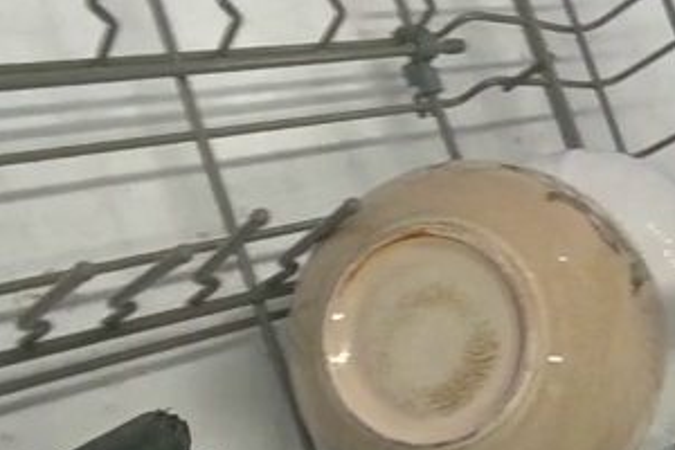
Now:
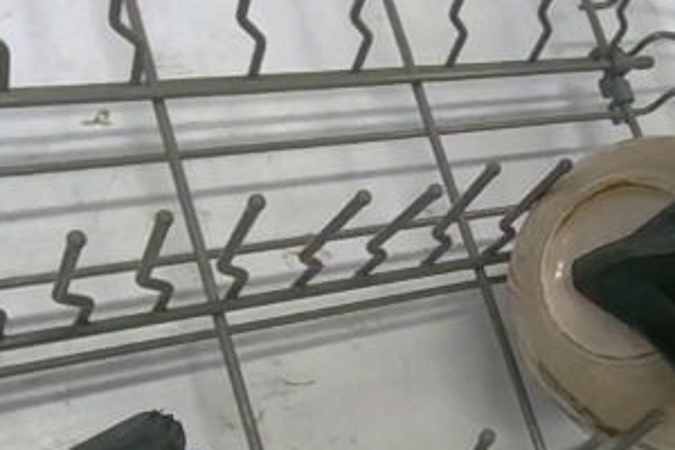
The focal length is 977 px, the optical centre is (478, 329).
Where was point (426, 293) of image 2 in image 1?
[194, 337]
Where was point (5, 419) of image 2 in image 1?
out of view
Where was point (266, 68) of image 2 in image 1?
out of view
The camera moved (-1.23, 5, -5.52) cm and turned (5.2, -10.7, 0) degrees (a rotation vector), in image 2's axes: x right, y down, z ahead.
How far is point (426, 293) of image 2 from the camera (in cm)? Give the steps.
In image 1: (194, 337)
Lens distortion: small
With the camera's turn undone = (194, 337) rotated by (-5.2, 10.7, 0) degrees = (383, 424)
Parallax in y = 424 - 293 = 131 px
Pixels from centre = 424 - 329 = 95 px
Depth = (focal length * move down - pixels from centre * move ahead) / parallax = (977 * 5 - 95 * (-5.52)) / 131 = (4885 - (-524.4)) / 131 = 5409.4 / 131 = 41.3 cm
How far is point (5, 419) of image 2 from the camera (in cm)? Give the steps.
In image 1: out of view, so can't triangulate
Depth: about 33.0 cm
